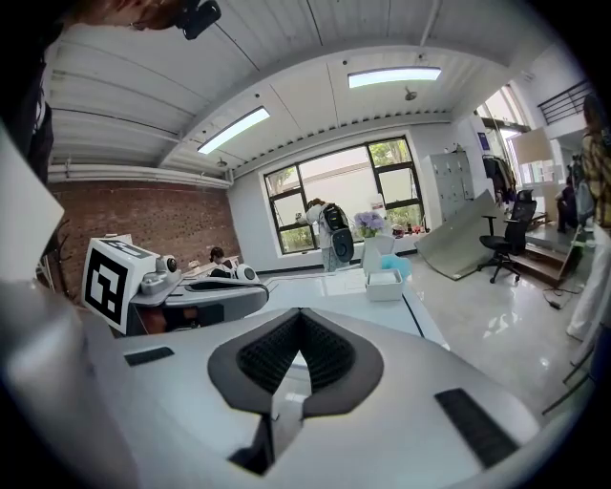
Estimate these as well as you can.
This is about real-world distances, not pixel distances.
how far point (x=204, y=185) from point (x=289, y=146)
7.3 feet
is the camera less than 6.7 feet away from point (x=204, y=185)
Return a boolean.
False
Point (x=254, y=236) is it farther from camera than point (x=431, y=227)? Return a boolean.
True
Report the depth value at point (x=369, y=219).
1.8 feet
Please tell me the depth of point (x=419, y=191) as seen from the camera.
8.5 feet
Tell me the distance between the camera and point (x=289, y=146).
9.5 feet
From where this photo was taken, how far away is point (x=352, y=135)?
8.4 feet
